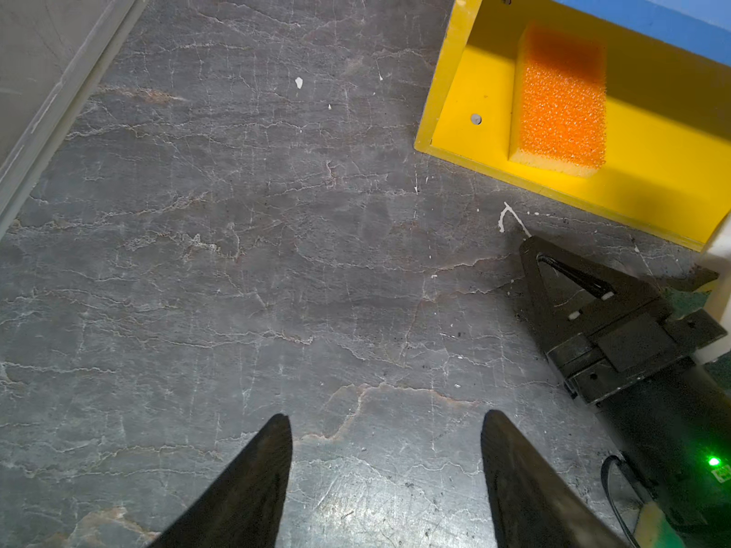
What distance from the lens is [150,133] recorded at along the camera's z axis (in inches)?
10.00

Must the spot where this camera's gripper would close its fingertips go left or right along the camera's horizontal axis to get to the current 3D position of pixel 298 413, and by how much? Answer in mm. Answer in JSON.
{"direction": "left", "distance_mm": 51}

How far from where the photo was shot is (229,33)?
27.3 centimetres

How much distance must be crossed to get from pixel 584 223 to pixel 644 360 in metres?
0.148

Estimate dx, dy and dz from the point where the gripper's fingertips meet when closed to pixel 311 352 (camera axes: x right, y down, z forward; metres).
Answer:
(-0.044, 0.005, 0.128)

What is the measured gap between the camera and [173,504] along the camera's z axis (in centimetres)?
20.7

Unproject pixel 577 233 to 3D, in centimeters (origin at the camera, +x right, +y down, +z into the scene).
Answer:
(17.9, -3.2, 24.3)

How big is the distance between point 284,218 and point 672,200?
32.1cm

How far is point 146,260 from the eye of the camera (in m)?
0.235

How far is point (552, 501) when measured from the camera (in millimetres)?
60

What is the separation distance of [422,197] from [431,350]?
0.113 metres

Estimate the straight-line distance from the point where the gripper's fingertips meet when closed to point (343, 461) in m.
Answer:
0.137

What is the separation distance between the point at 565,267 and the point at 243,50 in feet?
1.021

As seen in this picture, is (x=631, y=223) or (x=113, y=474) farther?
(x=631, y=223)

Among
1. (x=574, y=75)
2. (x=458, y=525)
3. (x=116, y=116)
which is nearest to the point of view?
(x=458, y=525)

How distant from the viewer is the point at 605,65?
235mm

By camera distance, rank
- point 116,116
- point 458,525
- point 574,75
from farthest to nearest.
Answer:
point 116,116 > point 574,75 > point 458,525

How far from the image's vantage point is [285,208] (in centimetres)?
24.3

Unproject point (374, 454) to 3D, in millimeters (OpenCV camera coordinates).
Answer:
(7, 114, 213)

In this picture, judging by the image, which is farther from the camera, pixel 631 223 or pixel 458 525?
pixel 631 223

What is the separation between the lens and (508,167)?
0.240 m

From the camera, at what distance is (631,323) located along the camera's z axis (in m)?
0.140

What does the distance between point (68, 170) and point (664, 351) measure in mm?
394

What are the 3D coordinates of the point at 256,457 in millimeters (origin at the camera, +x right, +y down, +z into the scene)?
(-26, 41, 78)

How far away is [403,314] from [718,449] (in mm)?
170

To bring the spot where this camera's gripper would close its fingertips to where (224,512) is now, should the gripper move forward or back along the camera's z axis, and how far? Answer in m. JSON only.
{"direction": "back", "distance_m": 0.032}

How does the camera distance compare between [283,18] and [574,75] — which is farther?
[283,18]
